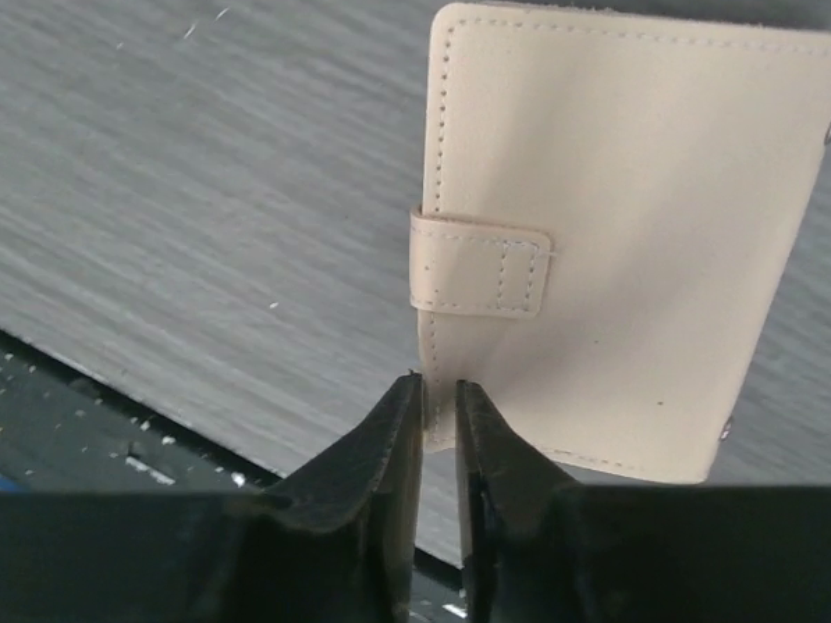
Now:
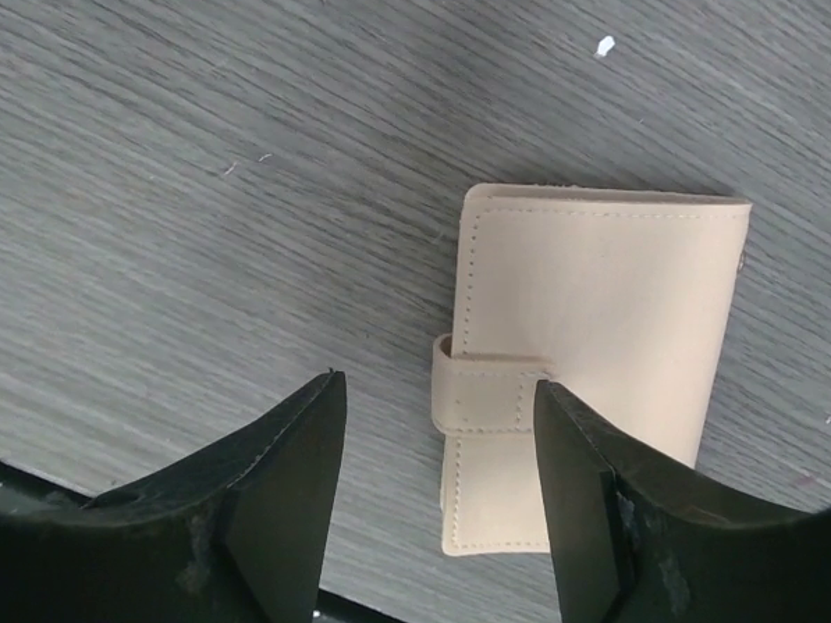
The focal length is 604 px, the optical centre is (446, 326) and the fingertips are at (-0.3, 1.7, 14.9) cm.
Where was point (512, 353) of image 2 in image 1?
[496, 218]
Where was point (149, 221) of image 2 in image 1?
[124, 94]
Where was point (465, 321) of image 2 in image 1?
[437, 170]
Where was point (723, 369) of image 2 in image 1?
[781, 264]
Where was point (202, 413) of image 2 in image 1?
[193, 303]
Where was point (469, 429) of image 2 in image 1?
[441, 302]
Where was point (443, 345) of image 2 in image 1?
[416, 209]
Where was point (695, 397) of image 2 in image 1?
[749, 302]
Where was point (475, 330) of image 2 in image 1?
[449, 181]
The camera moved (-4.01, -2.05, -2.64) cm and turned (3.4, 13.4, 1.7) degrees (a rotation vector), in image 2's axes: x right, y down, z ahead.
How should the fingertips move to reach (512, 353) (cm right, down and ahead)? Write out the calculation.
Match in image 1: (496, 218)
Lens distortion: small
Corrected for the turn = (496, 218) rotated by (-3.4, -13.4, -1.7) degrees = (351, 255)
Parallax in x = 351 - 512 = -161 px
Pixels from centre = 351 - 446 = -95 px
Depth = (focal length * move right - pixels from centre * move ahead) / parallax = (604 * (-4.01) - (-95) * (-2.64)) / (-161) = (-2422.04 - 250.8) / (-161) = -2672.84 / (-161) = 16.6 cm
Right of the camera = (x - centre x) * depth / focal length = (512 - 446) * 16.6 / 604 = 1.8 cm
Down from the camera = (y - centre y) * depth / focal length = (353 - 326) * 16.6 / 604 = 0.7 cm
Offset = (right, down, depth) - fingertips = (1.8, 0.7, 16.6) - (-0.3, 1.7, 14.9) = (2.1, -1.0, 1.7) cm
Between the fingers? no
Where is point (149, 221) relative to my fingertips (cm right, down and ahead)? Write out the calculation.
Match in image 1: (124, 94)
Lens distortion: small
Corrected for the turn = (124, 94) rotated by (-3.4, -13.4, -1.7) degrees = (-85, 111)
Parallax in x = -85 - 149 = -234 px
Pixels from centre = -85 - 446 = -531 px
Depth = (focal length * move right - pixels from centre * move ahead) / parallax = (604 * (-4.01) - (-531) * (-2.64)) / (-234) = (-2422.04 - 1401.84) / (-234) = -3823.88 / (-234) = 16.3 cm
Right of the camera = (x - centre x) * depth / focal length = (149 - 446) * 16.3 / 604 = -8.0 cm
Down from the camera = (y - centre y) * depth / focal length = (221 - 326) * 16.3 / 604 = -2.8 cm
Offset = (right, down, depth) - fingertips = (-8.0, -2.8, 16.3) - (-0.3, 1.7, 14.9) = (-7.7, -4.5, 1.4) cm
Between the fingers? no
